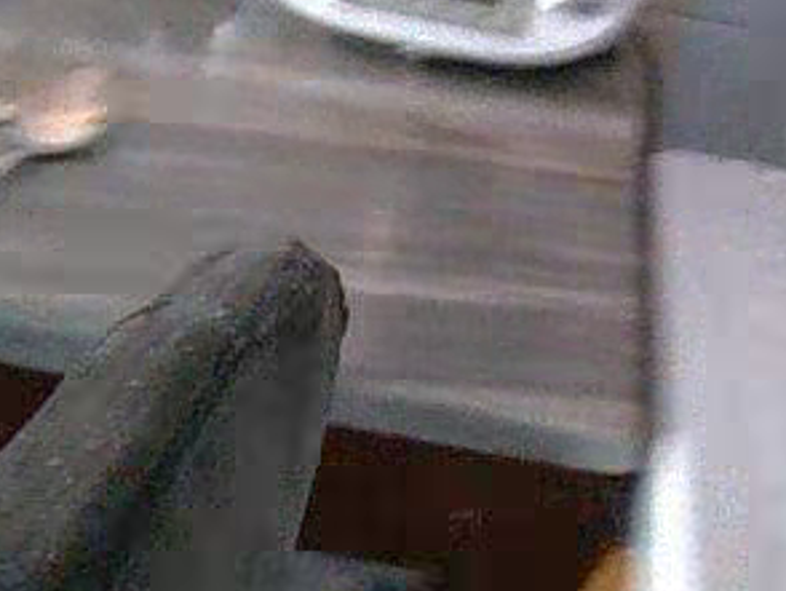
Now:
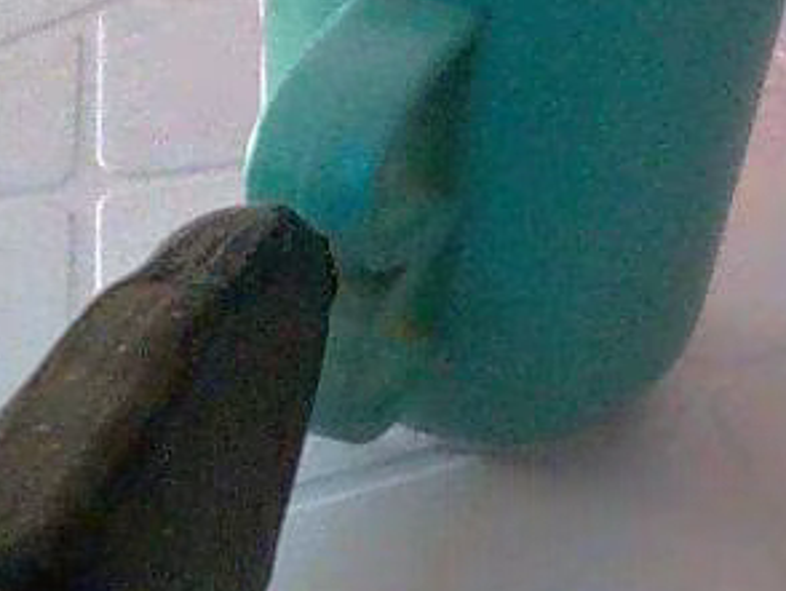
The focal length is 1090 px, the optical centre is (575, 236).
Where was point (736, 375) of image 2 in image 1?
out of view
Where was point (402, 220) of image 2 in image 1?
out of view
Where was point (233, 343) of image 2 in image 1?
on the gripper
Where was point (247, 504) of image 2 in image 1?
on the gripper
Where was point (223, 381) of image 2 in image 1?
on the gripper
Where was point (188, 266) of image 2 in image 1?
on the gripper
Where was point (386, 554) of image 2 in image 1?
out of view
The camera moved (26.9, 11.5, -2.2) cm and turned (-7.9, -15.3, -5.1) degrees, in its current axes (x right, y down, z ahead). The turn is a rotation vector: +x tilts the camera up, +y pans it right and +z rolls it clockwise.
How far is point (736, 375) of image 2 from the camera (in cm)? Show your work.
Same point in image 1: out of view, so can't triangulate
Depth by eye ≈ 20.1 cm
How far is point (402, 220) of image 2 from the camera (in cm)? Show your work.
Same point in image 1: out of view, so can't triangulate
Depth by eye ≈ 12.5 cm
